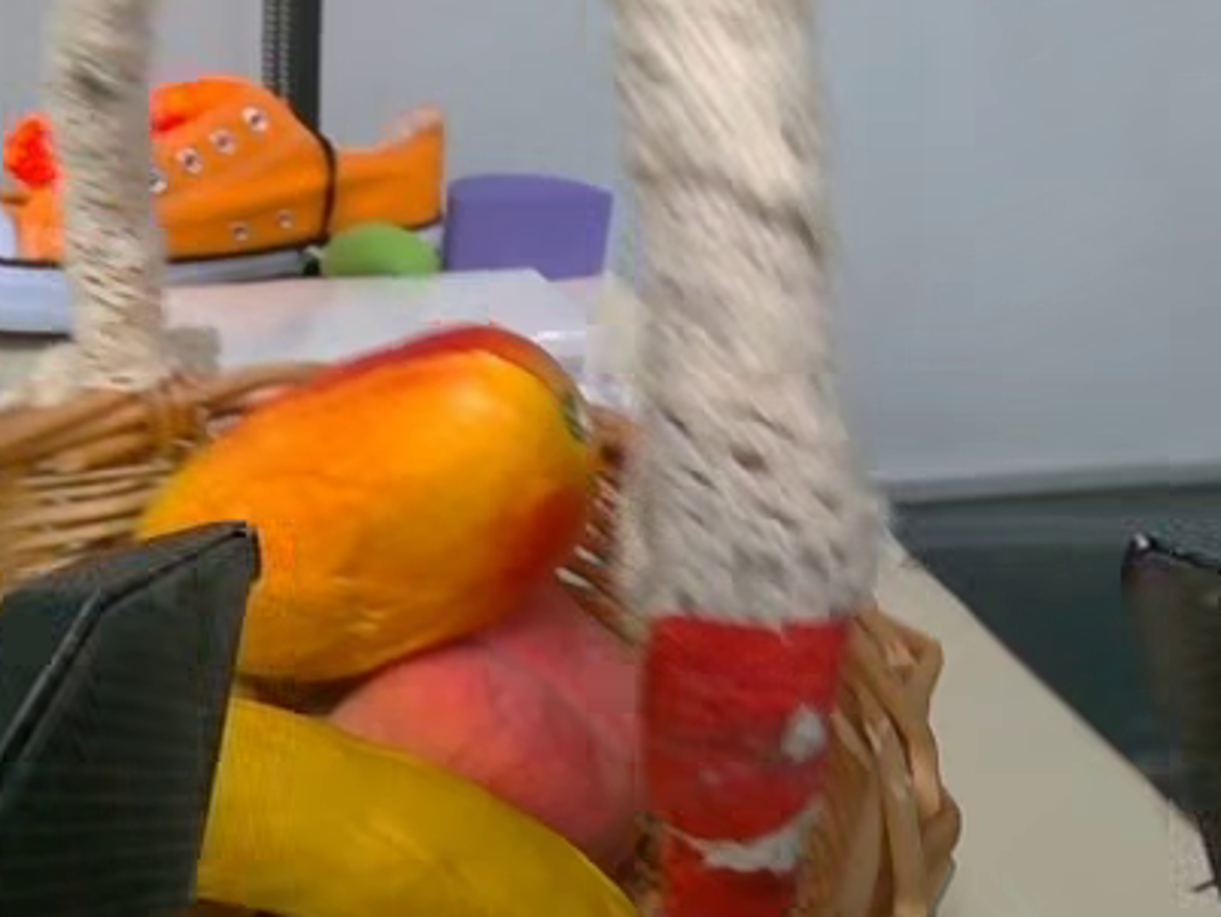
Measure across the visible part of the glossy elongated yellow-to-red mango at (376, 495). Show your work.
Actual size ≈ 5.6 cm
Opposite edges: (317, 376), (449, 639)
Apparent size = √((449 - 317)² + (639 - 376)²) = 294 px
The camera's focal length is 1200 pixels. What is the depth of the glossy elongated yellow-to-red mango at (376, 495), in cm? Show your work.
Depth = focal length × actual size / apparent size = 1200 × 5.6 / 294 = 22.9 cm
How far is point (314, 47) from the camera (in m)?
0.80
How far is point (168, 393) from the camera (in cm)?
25.8
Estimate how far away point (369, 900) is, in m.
0.19
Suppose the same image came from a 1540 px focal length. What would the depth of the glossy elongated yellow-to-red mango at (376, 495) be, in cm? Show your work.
Depth = focal length × actual size / apparent size = 1540 × 5.6 / 294 = 29.3 cm
